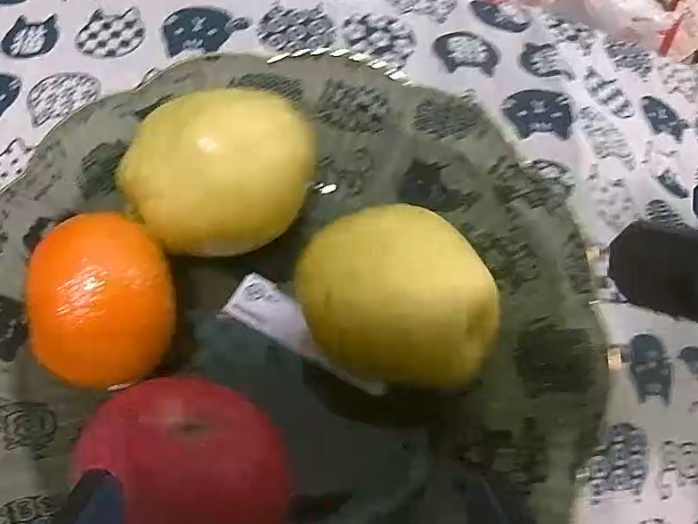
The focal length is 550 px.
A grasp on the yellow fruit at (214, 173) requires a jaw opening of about 8 cm.
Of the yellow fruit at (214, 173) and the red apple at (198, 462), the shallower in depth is the red apple.
